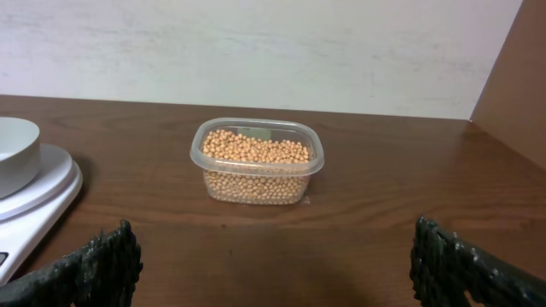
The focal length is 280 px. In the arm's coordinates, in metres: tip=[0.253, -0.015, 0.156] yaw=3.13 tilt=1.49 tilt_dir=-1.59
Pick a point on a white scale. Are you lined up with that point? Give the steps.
White scale: pixel (32, 207)
Spot straight below the gripper: below the image
Offset right in the image ~ -0.233 m
Offset up in the image ~ 0.146 m
Image right, in the arm's axes = (cos(yaw), sin(yaw)) = (cos(3.13), sin(3.13)) = (-1.000, 0.012)
Image up, in the arm's axes = (-sin(yaw), cos(yaw)) = (-0.012, -1.000)
Move = offset right * image right + offset up * image up = -0.233 * (-1.000, 0.012) + 0.146 * (-0.012, -1.000) = (0.231, -0.149) m
Goal = tip + move = (0.253, -0.015) + (0.231, -0.149) = (0.484, -0.164) m
Length of the move = sqrt(0.231**2 + (-0.149)**2) = 0.275 m
Lined up (within 0.02 m)? 0.275 >= 0.02, so no
